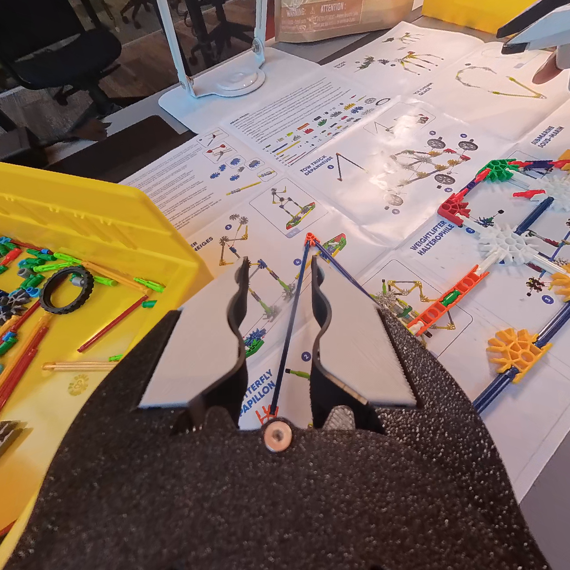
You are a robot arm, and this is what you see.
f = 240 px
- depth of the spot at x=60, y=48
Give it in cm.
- 132.3cm, roughly.
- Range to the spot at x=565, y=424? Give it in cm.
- Roughly 13.6cm.
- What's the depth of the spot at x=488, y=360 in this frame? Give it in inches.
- It's 6.2in away.
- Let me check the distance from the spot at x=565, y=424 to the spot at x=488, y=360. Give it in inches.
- I'd say 1.8in.
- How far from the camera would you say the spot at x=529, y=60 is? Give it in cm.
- About 30.6cm.
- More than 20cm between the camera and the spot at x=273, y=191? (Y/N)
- Y
